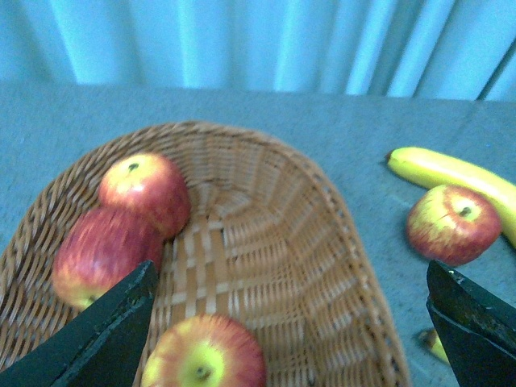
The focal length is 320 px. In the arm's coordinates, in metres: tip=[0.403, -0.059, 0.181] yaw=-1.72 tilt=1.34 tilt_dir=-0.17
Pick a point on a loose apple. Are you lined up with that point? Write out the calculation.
Loose apple: at (451, 225)
Where the gripper would land if it went straight down: (259, 366)
Offset right in the image ≈ 0.159 m
Offset up in the image ≈ 0.116 m
Image right, in the arm's axes = (cos(yaw), sin(yaw)) = (cos(-1.72), sin(-1.72)) = (-0.149, -0.989)
Image up, in the arm's axes = (-sin(yaw), cos(yaw)) = (0.989, -0.149)
Move = offset right × image right + offset up × image up = 0.159 × (-0.149, -0.989) + 0.116 × (0.989, -0.149) = (0.091, -0.175) m
Target = tip + move = (0.403, -0.059) + (0.091, -0.175) = (0.494, -0.234) m
Length of the move = √(0.091² + (-0.175)²) = 0.197 m
Lined up (within 0.02 m)? 0.197 ≥ 0.02, so no
